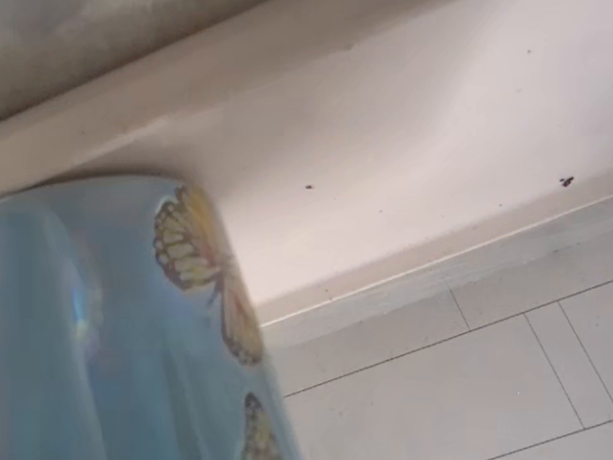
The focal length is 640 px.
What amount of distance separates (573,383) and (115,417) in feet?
2.684

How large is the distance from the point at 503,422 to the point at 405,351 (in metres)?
0.115

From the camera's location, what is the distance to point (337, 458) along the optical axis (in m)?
0.819

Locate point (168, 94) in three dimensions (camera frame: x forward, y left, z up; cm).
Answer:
(8.9, 2.0, 1.8)

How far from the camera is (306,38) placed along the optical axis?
91mm

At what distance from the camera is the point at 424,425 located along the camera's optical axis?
0.831 m

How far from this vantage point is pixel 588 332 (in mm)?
856

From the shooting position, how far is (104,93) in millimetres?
89

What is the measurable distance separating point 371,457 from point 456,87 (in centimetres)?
70.9

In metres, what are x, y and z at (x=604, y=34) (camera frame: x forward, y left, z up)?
(0.176, -0.065, 0.044)

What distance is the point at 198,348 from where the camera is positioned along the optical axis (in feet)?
0.352

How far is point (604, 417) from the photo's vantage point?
0.839 m

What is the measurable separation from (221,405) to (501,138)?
0.517 feet

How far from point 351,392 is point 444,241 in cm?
48.2

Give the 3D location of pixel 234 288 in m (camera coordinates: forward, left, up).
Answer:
(0.128, 0.015, -0.011)

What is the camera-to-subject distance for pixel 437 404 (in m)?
0.835

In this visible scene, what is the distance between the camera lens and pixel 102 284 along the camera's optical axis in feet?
0.321
